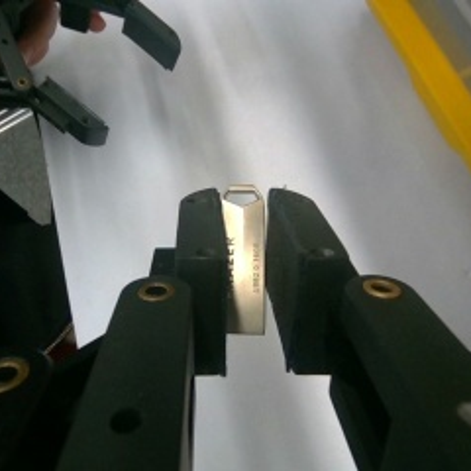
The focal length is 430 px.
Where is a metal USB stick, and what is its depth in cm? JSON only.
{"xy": [244, 265], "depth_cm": 9.7}
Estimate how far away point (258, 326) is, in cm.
9.6
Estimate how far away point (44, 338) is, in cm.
33.1
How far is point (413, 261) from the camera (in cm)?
23.7
